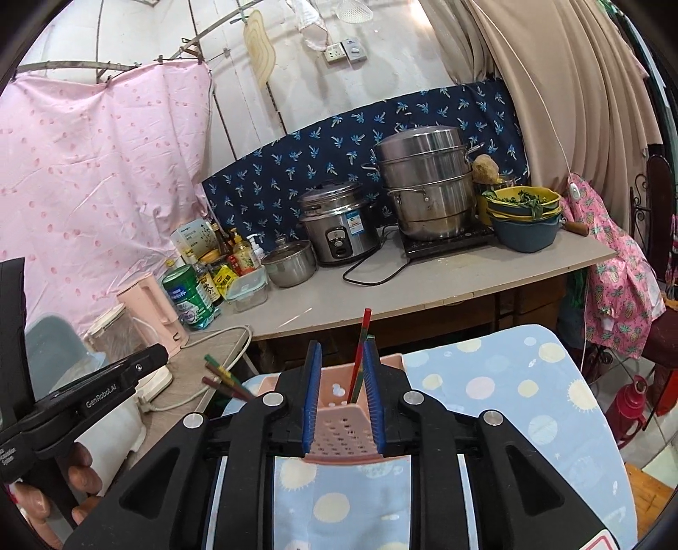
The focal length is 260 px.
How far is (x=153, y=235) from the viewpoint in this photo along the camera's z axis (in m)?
0.820

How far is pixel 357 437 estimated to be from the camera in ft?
0.920

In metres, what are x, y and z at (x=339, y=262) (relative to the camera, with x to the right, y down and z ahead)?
(-0.004, -0.072, 0.888)

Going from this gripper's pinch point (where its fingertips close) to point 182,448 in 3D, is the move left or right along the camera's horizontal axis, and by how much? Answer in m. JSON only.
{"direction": "left", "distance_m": 0.044}

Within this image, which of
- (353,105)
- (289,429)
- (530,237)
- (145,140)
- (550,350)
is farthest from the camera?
(353,105)

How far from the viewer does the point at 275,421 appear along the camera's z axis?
0.233 feet

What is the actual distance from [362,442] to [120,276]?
2.785ft

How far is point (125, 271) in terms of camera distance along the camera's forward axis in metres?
0.653

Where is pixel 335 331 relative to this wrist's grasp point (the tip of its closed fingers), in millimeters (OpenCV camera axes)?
(-17, 108, 663)

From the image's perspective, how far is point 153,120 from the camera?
27.99 inches

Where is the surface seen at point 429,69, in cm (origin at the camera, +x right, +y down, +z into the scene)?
(39.7, -95.9, 82.4)

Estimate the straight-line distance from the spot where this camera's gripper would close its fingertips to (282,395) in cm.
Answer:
5.5

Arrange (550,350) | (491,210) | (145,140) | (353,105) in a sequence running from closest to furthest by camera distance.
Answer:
(550,350), (491,210), (145,140), (353,105)

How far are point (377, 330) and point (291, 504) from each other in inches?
20.13

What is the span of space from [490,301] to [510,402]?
41.7cm

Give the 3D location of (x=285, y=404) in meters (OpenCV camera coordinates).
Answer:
(-0.017, 0.038, 0.075)

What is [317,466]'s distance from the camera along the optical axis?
12.74 inches

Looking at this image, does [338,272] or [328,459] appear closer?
[328,459]

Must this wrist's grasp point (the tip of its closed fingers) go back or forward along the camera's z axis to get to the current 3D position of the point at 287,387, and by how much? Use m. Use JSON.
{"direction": "back", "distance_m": 0.042}

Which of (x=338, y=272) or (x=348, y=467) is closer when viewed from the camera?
(x=348, y=467)

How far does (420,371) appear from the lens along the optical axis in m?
0.434

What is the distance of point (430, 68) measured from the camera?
82.1cm

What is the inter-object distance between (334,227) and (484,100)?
80.9 centimetres

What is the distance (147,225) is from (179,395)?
68.7cm

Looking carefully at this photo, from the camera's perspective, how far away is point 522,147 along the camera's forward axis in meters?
0.730

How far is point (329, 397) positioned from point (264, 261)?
639 mm

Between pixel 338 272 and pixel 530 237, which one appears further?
pixel 338 272
